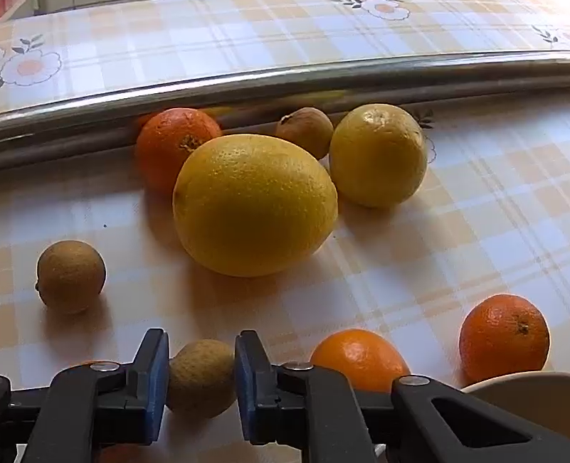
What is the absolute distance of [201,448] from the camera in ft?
0.56

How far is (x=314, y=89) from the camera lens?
0.873 feet

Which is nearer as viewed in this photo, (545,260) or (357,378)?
(357,378)

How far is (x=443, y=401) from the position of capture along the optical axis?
0.296ft

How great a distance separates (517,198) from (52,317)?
0.24 metres

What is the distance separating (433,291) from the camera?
0.742 ft

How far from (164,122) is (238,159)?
0.05m

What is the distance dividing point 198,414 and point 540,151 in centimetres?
25.5

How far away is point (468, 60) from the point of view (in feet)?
0.98

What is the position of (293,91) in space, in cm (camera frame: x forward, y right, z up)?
(26.1, 0.5, 7.0)

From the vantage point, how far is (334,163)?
0.778ft

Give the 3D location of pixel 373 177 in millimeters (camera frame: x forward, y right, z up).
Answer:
(231, 39, 23)

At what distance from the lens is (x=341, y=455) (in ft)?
0.24

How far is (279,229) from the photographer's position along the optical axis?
0.19 meters

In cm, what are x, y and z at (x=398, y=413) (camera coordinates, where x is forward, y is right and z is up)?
(9.3, 2.2, -3.3)

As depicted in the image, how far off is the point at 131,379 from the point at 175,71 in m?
0.23

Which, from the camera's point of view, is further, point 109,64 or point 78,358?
point 109,64

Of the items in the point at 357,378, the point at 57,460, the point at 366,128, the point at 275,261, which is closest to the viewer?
the point at 57,460

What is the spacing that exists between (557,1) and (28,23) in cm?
51.4

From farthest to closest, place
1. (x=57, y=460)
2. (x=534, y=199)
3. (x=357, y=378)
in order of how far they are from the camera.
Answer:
1. (x=534, y=199)
2. (x=357, y=378)
3. (x=57, y=460)

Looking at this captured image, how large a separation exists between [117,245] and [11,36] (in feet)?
0.67

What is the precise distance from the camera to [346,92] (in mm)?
274

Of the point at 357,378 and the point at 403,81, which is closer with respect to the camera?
the point at 357,378
